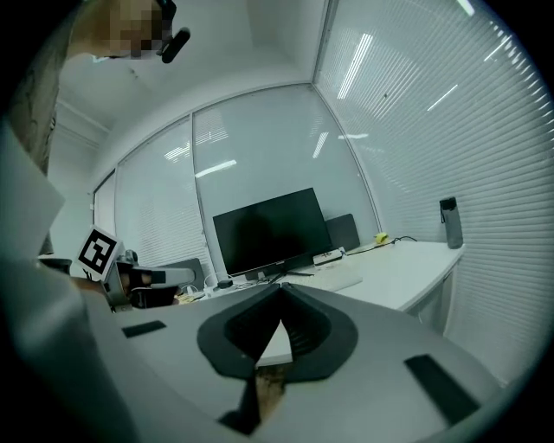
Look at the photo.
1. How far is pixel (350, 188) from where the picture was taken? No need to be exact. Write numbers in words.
thirty-five inches
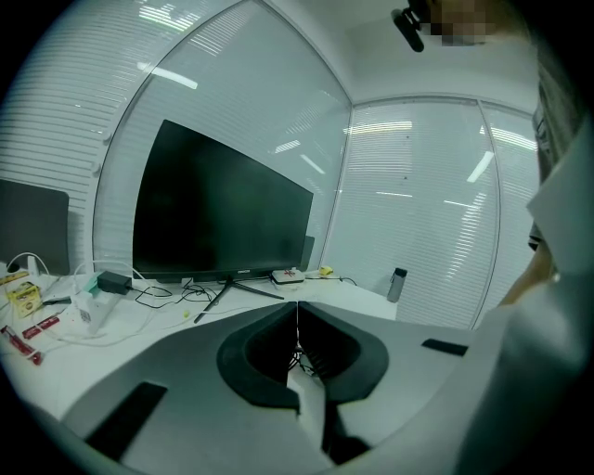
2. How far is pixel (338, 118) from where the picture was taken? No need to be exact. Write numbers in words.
thirty-seven inches
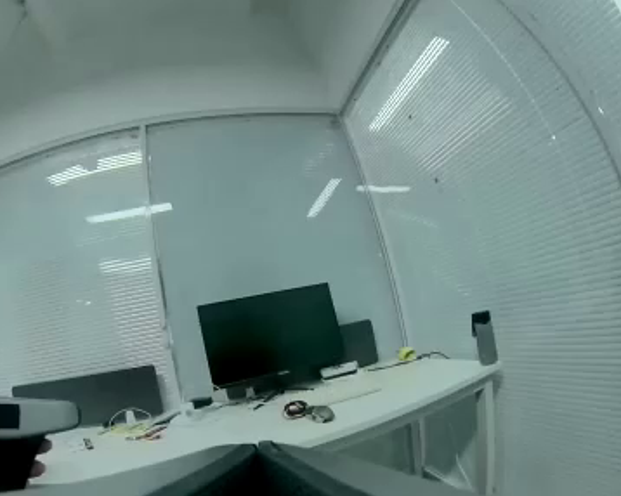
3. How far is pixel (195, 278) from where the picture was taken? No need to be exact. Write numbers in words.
forty-seven inches
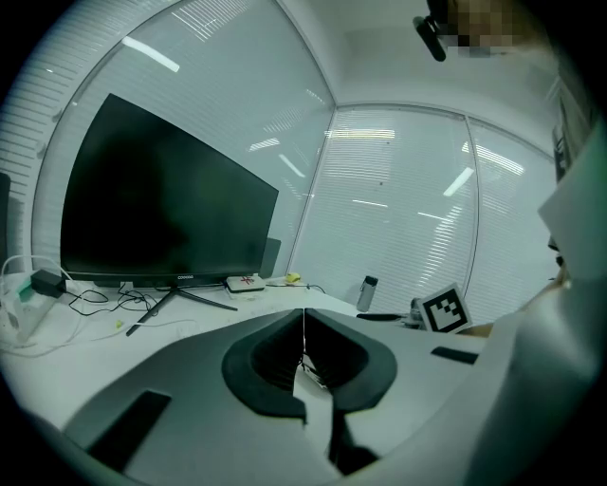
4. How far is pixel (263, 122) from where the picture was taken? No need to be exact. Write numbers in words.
twenty-two inches
